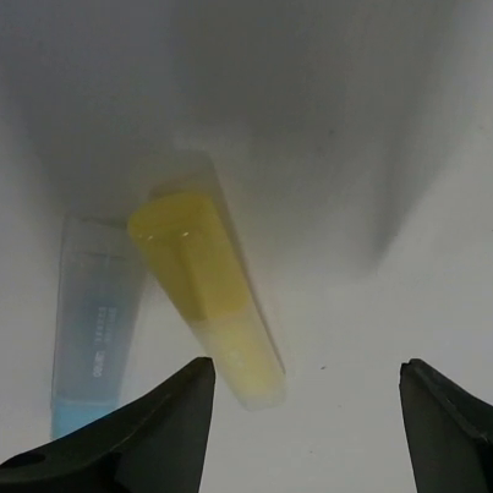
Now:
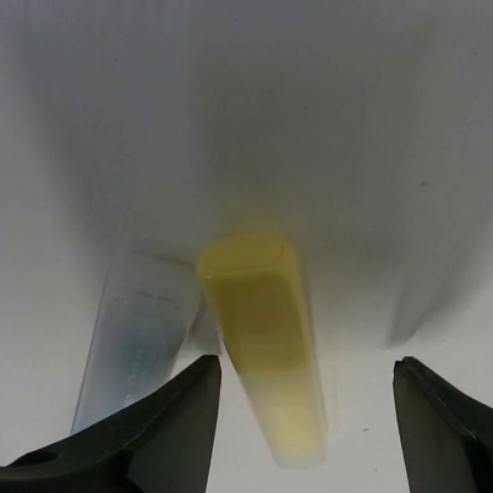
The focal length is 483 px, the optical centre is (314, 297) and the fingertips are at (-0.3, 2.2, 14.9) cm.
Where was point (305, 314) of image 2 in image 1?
[235, 260]
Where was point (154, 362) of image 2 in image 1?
[116, 318]
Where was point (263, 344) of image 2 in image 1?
[203, 294]
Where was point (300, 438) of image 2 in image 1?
[257, 379]
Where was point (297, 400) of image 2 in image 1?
[247, 342]
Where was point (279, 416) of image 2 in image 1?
[232, 359]
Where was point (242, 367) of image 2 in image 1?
[190, 318]
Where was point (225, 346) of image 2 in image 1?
[171, 302]
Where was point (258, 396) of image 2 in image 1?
[209, 343]
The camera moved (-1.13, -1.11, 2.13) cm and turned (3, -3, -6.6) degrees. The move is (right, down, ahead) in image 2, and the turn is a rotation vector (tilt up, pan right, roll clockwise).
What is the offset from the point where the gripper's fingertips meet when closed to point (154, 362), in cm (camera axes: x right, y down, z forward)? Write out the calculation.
In image 1: (116, 318)
Lens distortion: small
Corrected for the turn = (116, 318) rotated by (-3, 3, 6.6) degrees = (142, 322)
Disparity in y = 322 - 362 = -40 px
Pixels from centre = 322 - 297 = 25 px
Depth = (focal length · move down - pixels from centre · move ahead) / disparity = (483 · (-1.11) - 25 · 2.13) / (-40) = (-536.13 - 53.25) / (-40) = -589.38 / (-40) = 14.7 cm
Right of the camera = (x - centre x) · depth / focal length = (154 - 314) · 14.7 / 483 = -4.9 cm
Down from the camera = (y - centre y) · depth / focal length = (362 - 297) · 14.7 / 483 = 2.0 cm
Offset = (right, down, depth) - fingertips = (-4.9, 2.0, 14.7) - (-0.3, 2.2, 14.9) = (-4.6, -0.2, -0.2) cm
Between the fingers? maybe
